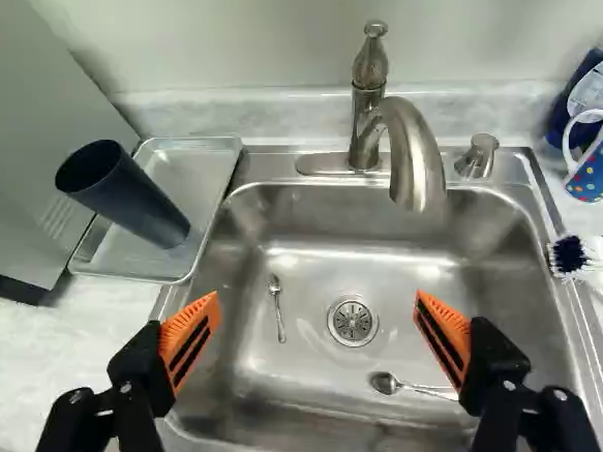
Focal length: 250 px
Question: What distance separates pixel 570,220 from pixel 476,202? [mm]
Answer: Close to 134mm.

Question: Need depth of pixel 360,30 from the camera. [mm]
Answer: That's 393mm.

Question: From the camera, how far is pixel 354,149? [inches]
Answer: Roughly 17.1in.

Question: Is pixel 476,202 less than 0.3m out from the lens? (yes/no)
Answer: No

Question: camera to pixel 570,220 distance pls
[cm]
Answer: Depth: 36.4cm.

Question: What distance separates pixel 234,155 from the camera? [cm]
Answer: Approximately 53.7cm.

